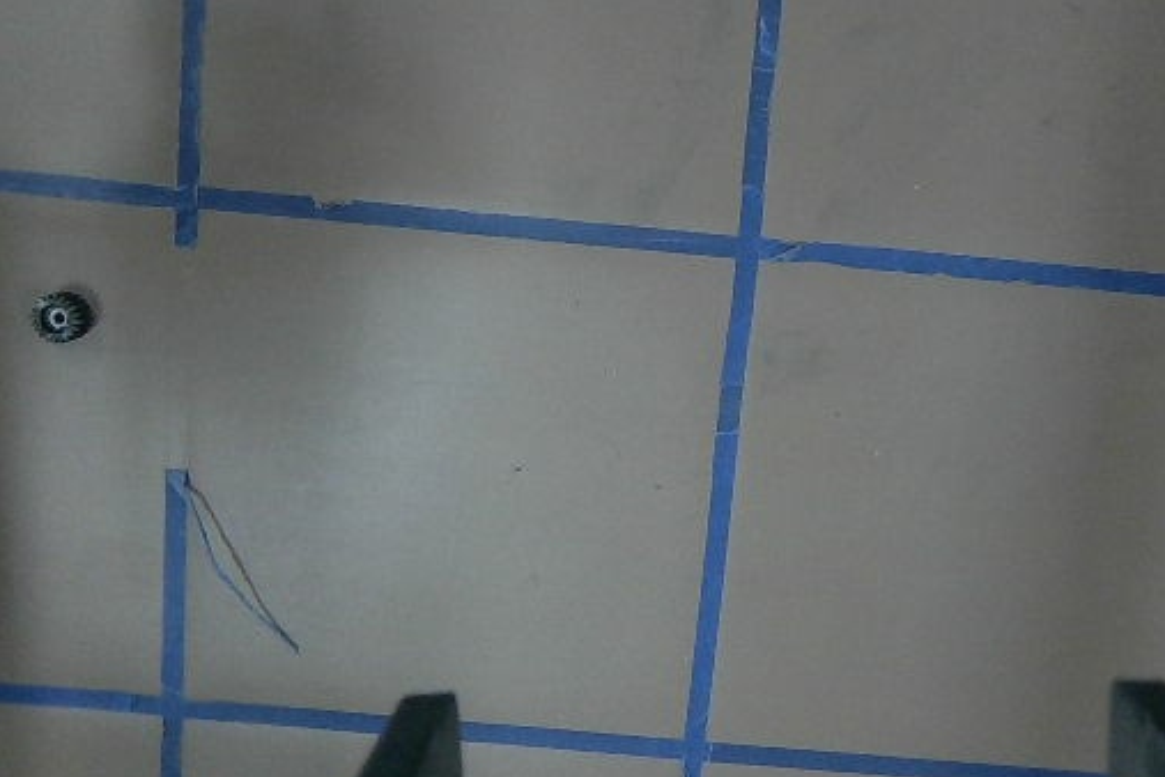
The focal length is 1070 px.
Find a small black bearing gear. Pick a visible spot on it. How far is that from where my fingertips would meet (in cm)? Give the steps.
Where the fingertips would meet: pixel (777, 711), depth ~ 16.0 cm
Small black bearing gear: pixel (63, 316), depth ~ 46.9 cm
Ahead = object depth - fingertip depth = 46.9 - 16.0 = 30.9 cm
Right of the fingertips ~ -29.1 cm
Down from the fingertips ~ -6.2 cm
Distance = sqrt(ahead**2 + right**2 + down**2) = sqrt(30.9**2 + (-29.1)**2 + (-6.2)**2) = 42.9 cm
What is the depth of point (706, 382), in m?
0.482
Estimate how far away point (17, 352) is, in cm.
47.6
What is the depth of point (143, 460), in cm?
48.4
